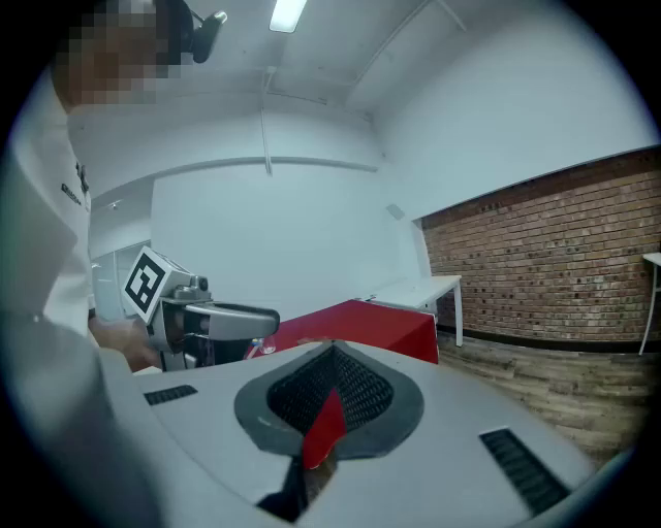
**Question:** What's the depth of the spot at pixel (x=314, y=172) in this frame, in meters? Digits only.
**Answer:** 1.411

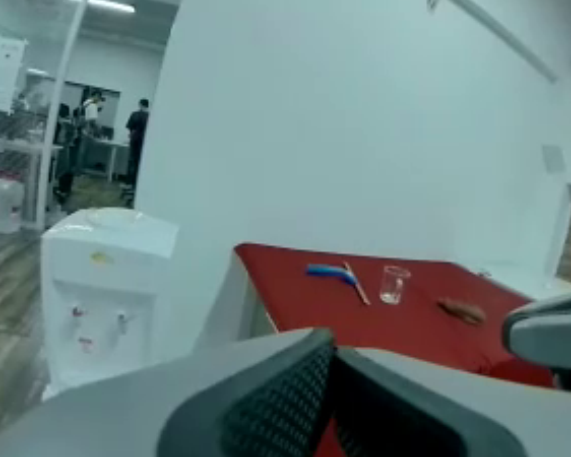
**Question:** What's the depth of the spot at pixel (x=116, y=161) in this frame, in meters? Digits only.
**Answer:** 5.593

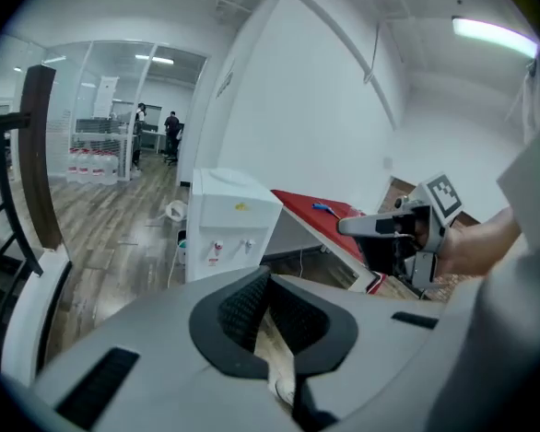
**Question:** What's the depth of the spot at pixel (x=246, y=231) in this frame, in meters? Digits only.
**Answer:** 0.474

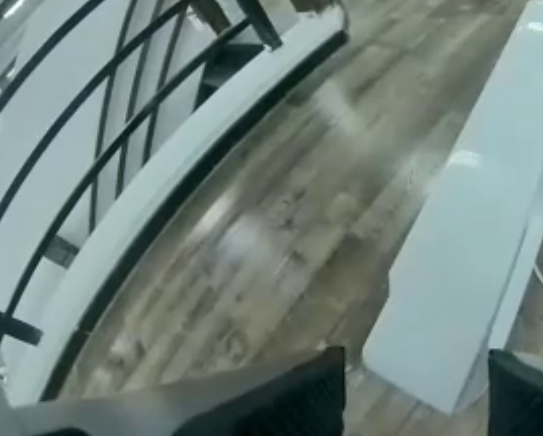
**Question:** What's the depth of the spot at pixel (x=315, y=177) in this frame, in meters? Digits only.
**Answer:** 0.778

